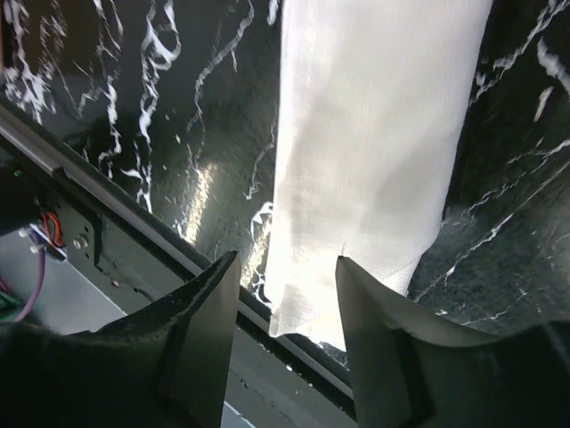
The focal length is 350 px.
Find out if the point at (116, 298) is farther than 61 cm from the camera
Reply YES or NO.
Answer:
NO
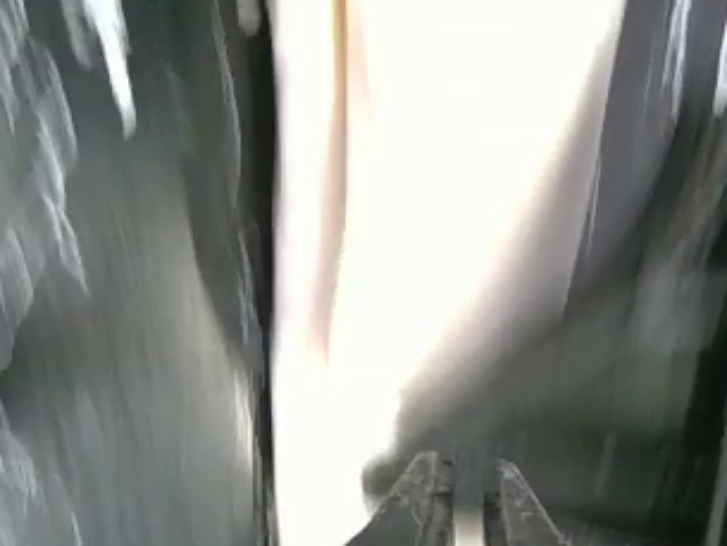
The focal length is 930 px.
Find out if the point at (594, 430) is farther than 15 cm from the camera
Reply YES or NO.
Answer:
YES
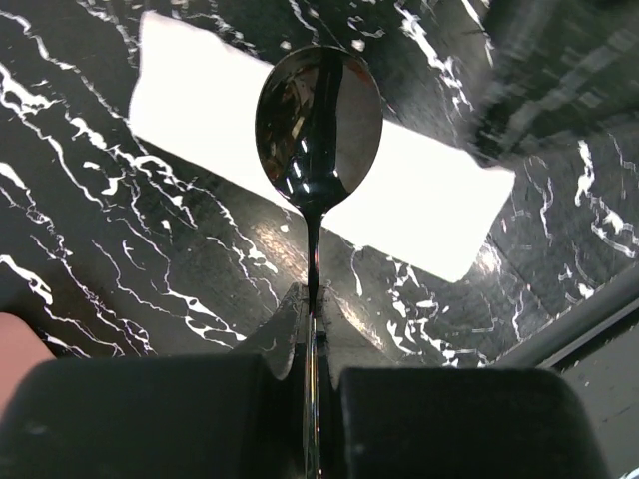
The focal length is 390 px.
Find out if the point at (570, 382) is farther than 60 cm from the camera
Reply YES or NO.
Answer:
NO
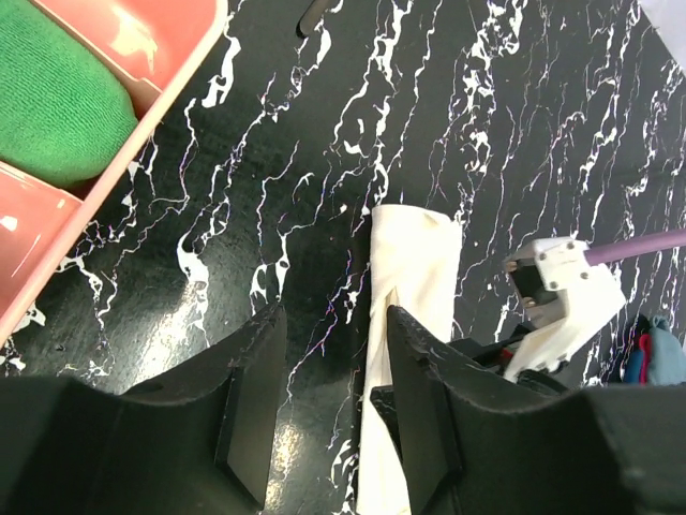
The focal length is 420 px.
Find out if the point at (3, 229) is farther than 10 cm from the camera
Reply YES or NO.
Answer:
YES
